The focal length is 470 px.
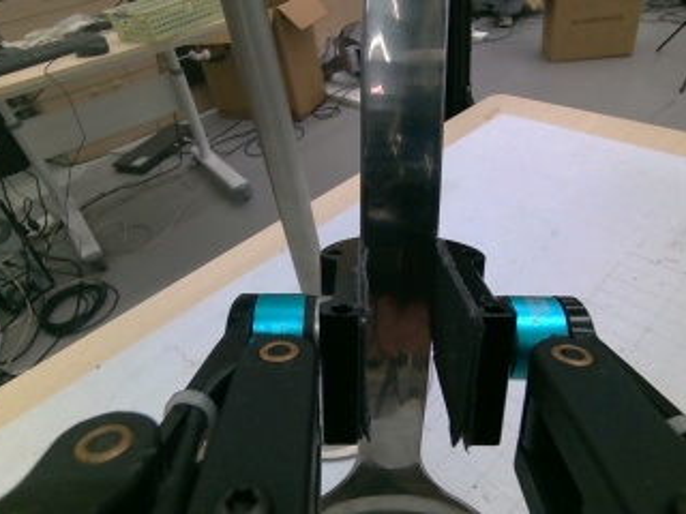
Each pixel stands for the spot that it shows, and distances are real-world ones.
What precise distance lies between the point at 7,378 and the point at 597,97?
8.027ft

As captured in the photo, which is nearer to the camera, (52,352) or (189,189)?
(52,352)

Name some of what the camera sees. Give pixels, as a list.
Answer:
- long flat handle (399, 161)

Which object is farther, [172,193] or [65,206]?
[172,193]

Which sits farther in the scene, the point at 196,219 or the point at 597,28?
the point at 597,28

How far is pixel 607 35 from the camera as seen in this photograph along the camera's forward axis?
2.307m

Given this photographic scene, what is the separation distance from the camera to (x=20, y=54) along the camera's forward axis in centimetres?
135.3

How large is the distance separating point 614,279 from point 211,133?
87.91 inches

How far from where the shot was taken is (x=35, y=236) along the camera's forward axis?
1784mm

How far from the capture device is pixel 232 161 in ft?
6.819

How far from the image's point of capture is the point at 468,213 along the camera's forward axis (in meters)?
0.494

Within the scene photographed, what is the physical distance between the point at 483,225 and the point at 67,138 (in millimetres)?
1710

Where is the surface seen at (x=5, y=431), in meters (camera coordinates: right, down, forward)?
(-0.265, 0.137, 0.369)

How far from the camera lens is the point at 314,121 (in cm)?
228.4

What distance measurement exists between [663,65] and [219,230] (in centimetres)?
223.4

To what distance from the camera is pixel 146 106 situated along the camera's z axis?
1821mm

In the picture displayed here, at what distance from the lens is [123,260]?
5.371ft

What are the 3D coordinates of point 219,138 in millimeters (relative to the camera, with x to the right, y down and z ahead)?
(-603, -584, 2294)
